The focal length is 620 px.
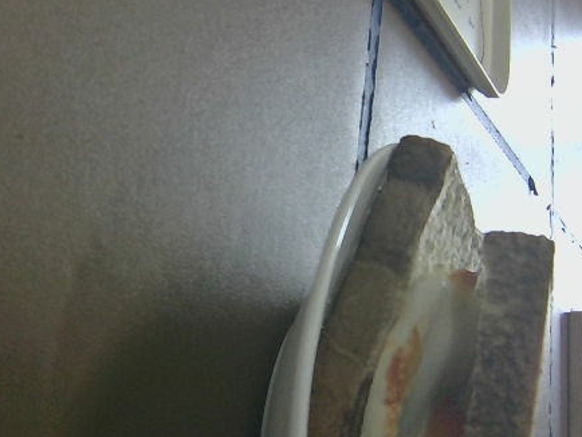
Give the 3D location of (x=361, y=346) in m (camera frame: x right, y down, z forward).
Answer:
(0.018, 0.032, 0.161)

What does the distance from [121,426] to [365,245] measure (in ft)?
0.252

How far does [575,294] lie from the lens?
2.268 feet

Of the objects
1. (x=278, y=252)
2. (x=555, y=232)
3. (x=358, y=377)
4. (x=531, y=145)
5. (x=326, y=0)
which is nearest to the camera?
(x=358, y=377)

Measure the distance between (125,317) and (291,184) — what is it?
0.085 meters

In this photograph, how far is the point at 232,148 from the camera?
0.187 m

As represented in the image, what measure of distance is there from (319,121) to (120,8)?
9.9 centimetres

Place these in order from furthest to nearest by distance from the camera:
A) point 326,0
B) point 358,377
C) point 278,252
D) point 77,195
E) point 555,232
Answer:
1. point 555,232
2. point 326,0
3. point 278,252
4. point 358,377
5. point 77,195

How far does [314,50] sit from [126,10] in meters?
0.094

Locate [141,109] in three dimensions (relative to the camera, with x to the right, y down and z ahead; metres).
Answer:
(-0.038, -0.028, 0.154)

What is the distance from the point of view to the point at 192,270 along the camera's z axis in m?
0.170

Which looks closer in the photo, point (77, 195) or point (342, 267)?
point (77, 195)

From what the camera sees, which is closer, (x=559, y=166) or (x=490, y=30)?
(x=490, y=30)

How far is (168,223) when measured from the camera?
0.162 metres

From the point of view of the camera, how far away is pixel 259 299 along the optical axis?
0.196 metres

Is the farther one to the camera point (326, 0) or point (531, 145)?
point (531, 145)

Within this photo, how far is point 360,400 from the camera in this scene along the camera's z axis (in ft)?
0.517

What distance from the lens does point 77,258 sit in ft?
0.449

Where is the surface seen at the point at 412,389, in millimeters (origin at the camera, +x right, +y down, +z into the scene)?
(29, 41, 155)

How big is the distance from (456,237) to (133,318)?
0.092m

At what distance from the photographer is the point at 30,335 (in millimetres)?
126

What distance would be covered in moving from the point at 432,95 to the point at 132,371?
0.788 feet

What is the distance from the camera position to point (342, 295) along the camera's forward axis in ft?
0.549
